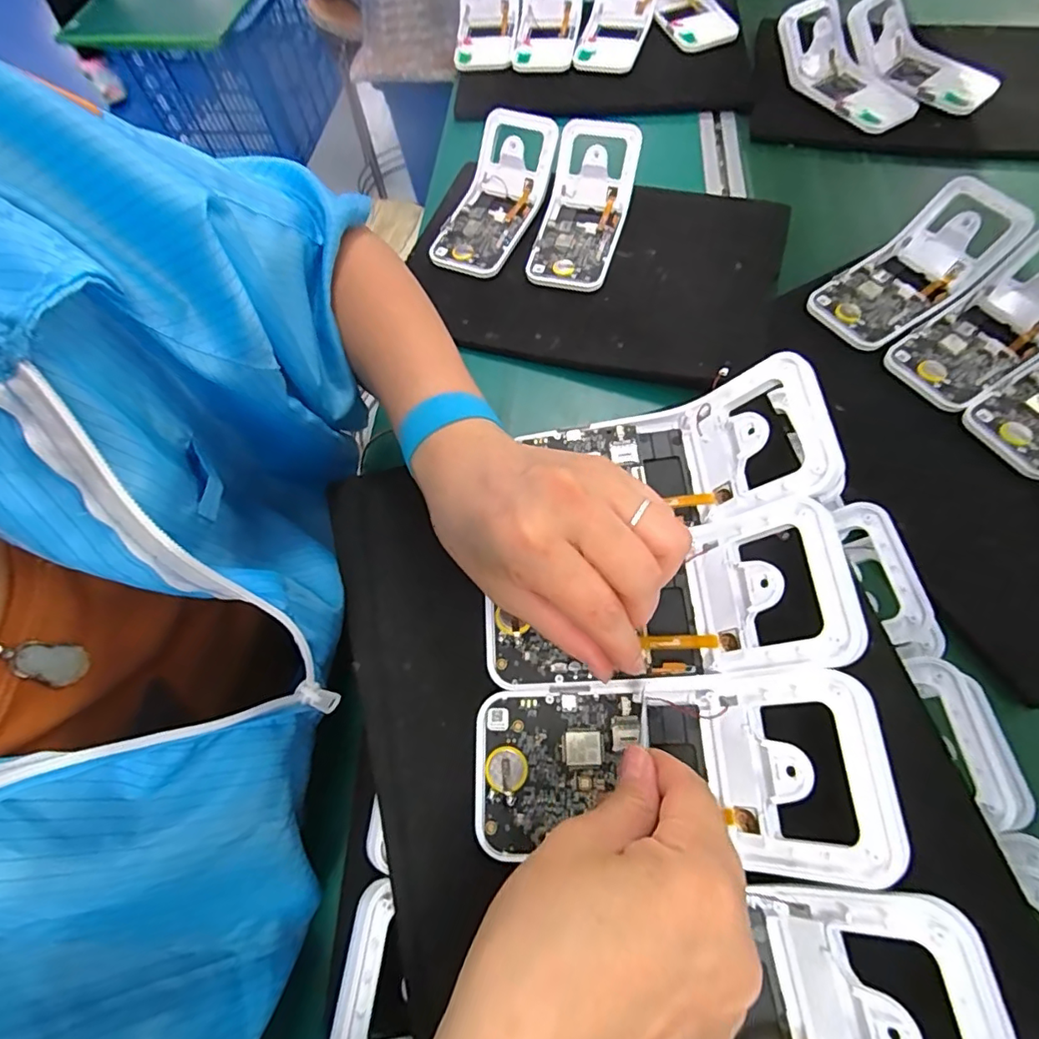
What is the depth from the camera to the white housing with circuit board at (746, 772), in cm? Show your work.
Edge pixels: (476, 769), (895, 780)
True span parallel to the image plane ≈ 18.9 cm
Apparent span = sqrt((895 - 476)^2 + (780 - 769)^2) = 419 px
Focal length ≈ 550 px
Depth = focal length * true span / apparent span = 550 * 18.9 / 419 = 24.8 cm
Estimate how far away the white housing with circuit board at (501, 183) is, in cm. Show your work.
Edge pixels: (533, 114), (463, 274)
True span parallel to the image plane ≈ 17.2 cm
Apparent span = sqrt((533 - 463)^2 + (274 - 114)^2) = 175 px
Depth = focal length * true span / apparent span = 550 * 17.2 / 175 = 54.1 cm
